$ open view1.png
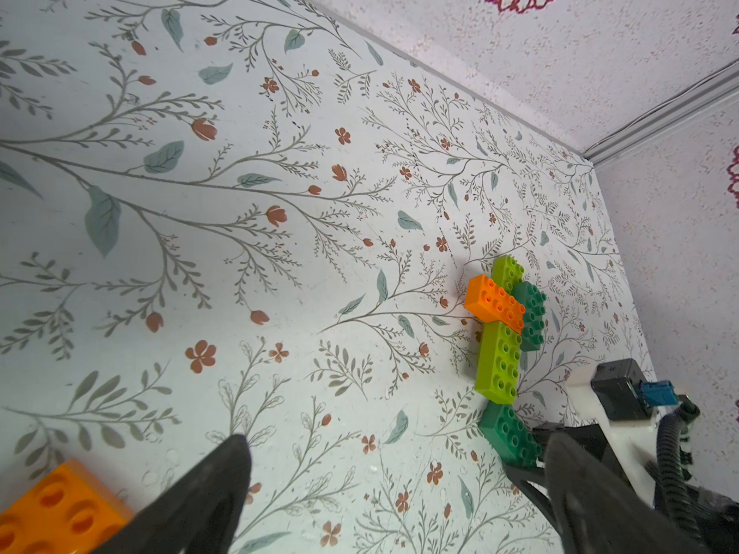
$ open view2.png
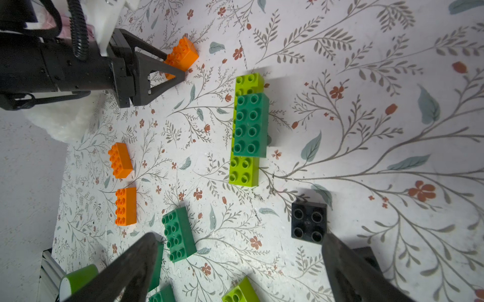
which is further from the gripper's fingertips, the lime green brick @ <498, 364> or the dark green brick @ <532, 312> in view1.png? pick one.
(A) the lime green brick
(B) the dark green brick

B

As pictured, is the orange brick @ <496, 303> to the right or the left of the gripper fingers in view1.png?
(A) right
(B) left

A

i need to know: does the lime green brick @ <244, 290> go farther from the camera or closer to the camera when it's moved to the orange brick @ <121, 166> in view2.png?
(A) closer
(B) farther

B

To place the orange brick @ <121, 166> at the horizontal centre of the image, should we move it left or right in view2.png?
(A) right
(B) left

A

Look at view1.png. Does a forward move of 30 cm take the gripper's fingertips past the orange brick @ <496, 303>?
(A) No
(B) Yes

B

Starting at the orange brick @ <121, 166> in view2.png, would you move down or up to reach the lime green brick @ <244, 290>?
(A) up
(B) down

B

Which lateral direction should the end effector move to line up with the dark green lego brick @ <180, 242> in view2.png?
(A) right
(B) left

B

